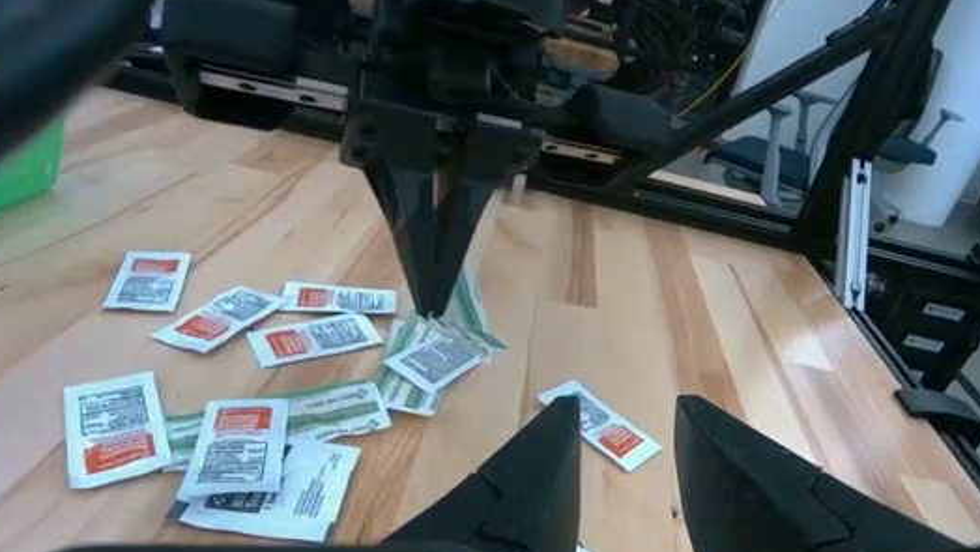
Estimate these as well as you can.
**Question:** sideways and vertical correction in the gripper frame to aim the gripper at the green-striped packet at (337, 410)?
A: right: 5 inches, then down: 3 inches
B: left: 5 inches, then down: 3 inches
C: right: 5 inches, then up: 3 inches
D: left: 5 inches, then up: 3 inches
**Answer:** B

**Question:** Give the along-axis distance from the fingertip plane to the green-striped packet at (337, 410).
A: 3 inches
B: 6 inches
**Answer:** B

